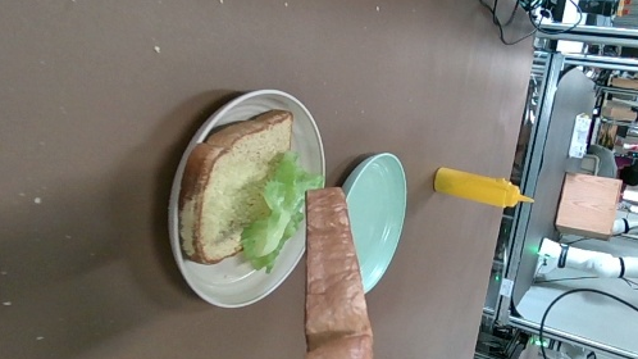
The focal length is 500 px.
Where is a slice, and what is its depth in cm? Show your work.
Location: (228, 169)
Opposite edges: (201, 262), (250, 120)
Size in the image = sqrt((250 - 201)^2 + (262 - 120)^2) = 150 px
True size: about 12.0 cm
Depth = focal length * true size / size in the image = 500 * 12.0 / 150 = 40.0 cm
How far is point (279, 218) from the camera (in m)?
0.454
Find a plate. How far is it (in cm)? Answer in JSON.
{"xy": [231, 282], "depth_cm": 46.3}
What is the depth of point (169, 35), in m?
0.356
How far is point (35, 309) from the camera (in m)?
0.313
